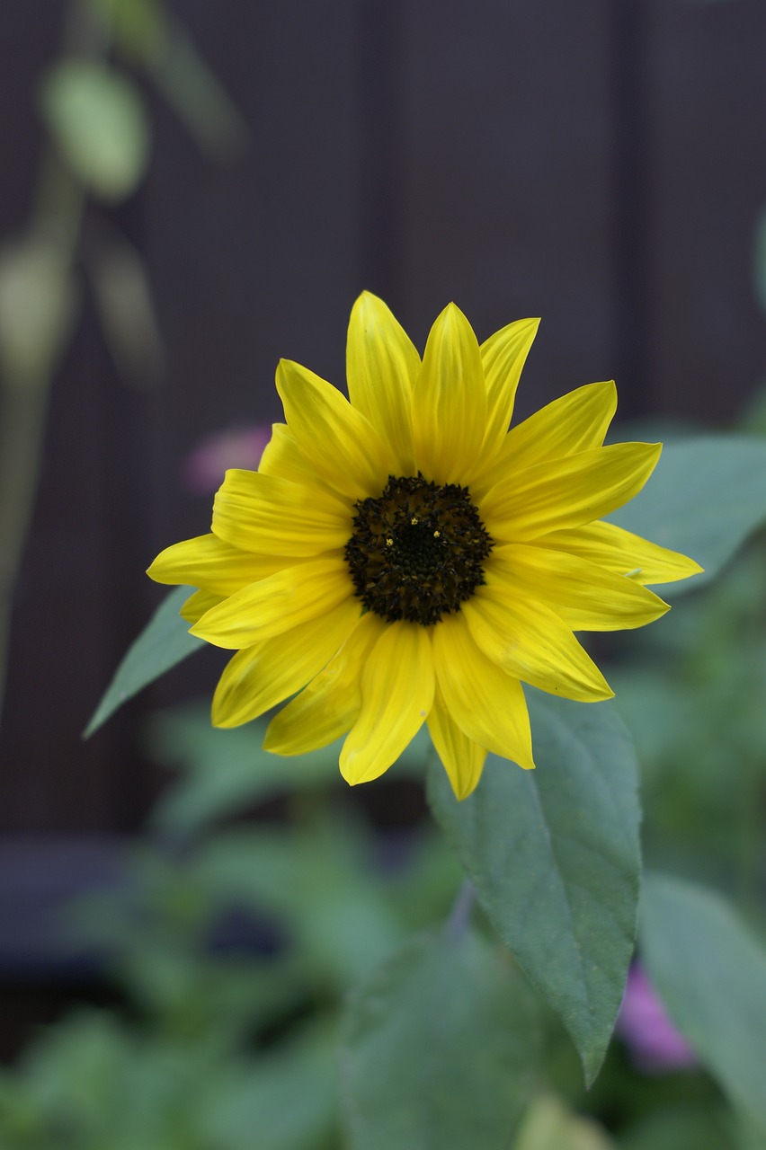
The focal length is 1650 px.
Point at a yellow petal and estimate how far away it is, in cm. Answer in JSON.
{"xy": [572, 589], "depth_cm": 31.7}
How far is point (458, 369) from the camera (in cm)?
31.4
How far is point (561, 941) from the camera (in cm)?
29.6
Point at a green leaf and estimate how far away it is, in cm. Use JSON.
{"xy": [559, 861], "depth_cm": 30.7}
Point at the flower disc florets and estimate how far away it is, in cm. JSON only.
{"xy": [416, 550], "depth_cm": 35.2}
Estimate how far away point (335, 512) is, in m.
0.340
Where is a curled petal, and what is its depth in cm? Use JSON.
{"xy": [449, 401], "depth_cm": 32.0}
